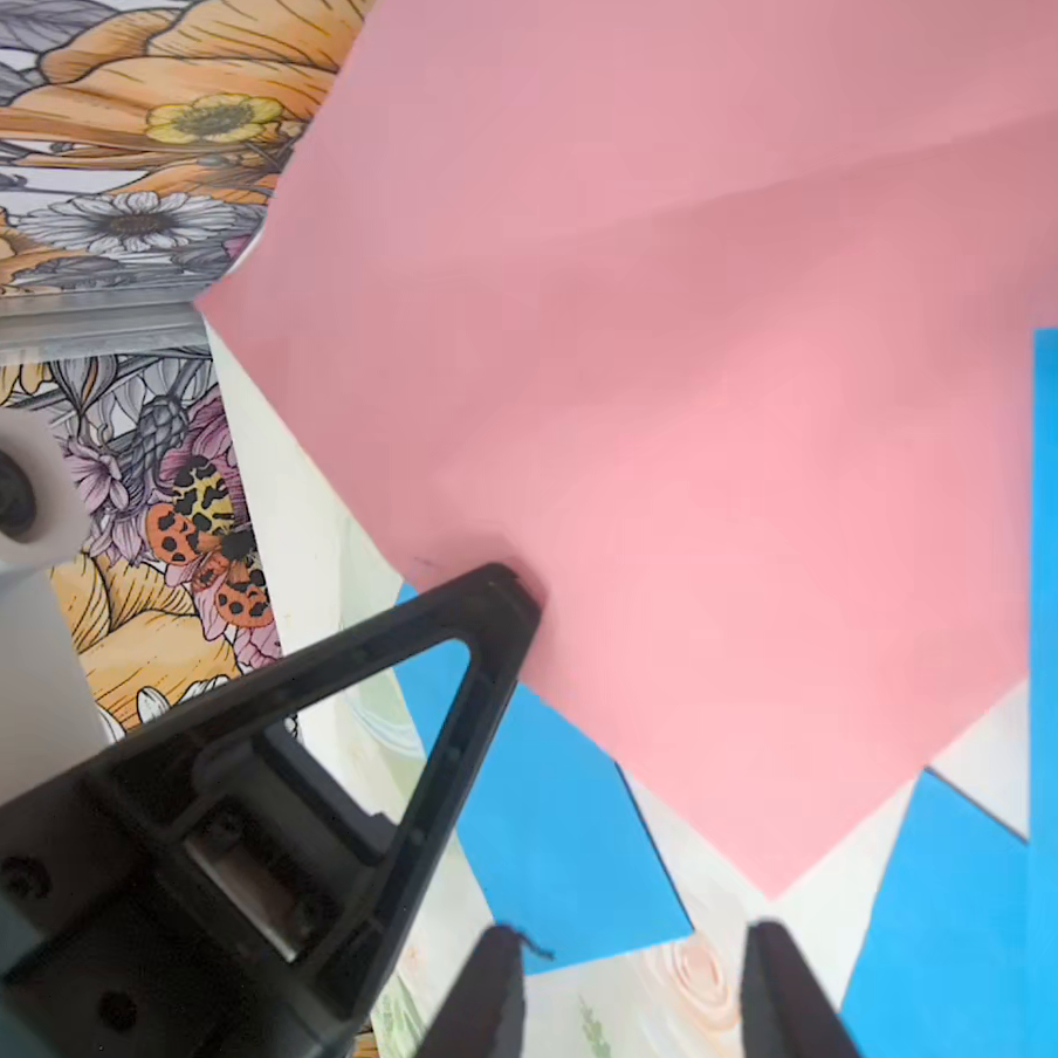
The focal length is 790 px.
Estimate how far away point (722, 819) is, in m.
0.239
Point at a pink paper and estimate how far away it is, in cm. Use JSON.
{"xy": [835, 73], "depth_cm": 15.3}
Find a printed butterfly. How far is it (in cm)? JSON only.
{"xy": [196, 536], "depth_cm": 68.8}
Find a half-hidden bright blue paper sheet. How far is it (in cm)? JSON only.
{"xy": [570, 872], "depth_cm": 33.9}
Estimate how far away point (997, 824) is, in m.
0.168
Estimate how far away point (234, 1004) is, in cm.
15.2
